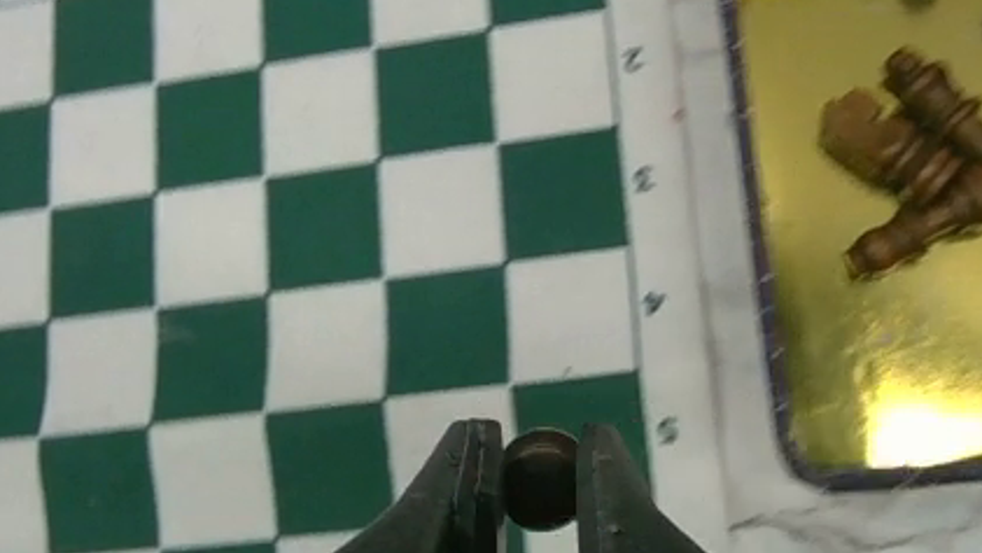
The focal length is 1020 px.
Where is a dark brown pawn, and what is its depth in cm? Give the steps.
Pixel: (880, 145)
Edges: (827, 109), (944, 191)
Span in pixels = sqrt((944 - 827)^2 + (191 - 109)^2) = 143 px
Real span: about 3.8 cm
Distance = focal length * real span / span in pixels = 1020 * 3.8 / 143 = 27.1 cm
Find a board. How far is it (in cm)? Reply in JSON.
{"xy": [199, 199], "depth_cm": 31.6}
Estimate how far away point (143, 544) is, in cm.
30.0
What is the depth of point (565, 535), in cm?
28.3
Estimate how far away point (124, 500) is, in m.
0.303
